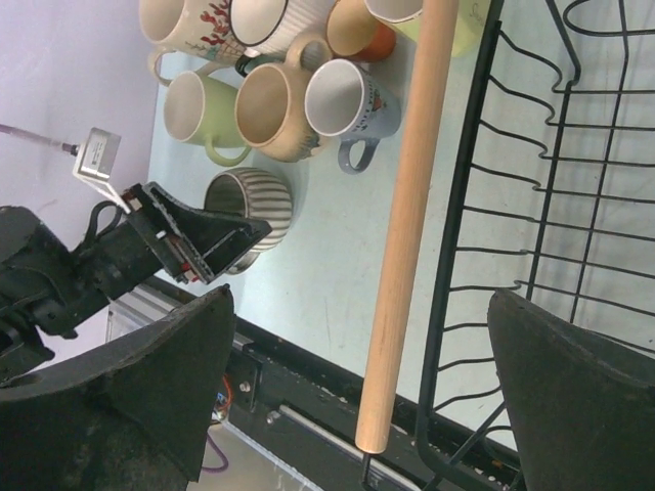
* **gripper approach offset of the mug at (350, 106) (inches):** 10.9
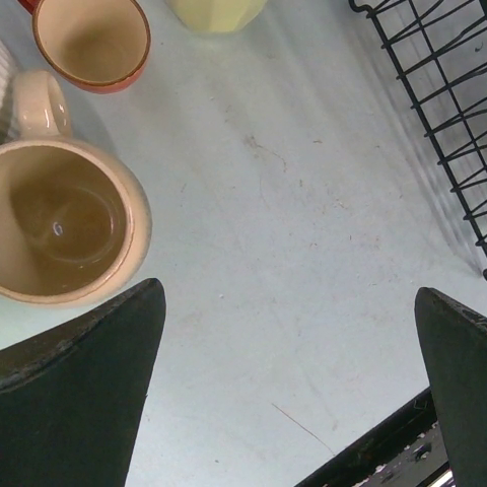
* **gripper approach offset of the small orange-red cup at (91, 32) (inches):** 8.5
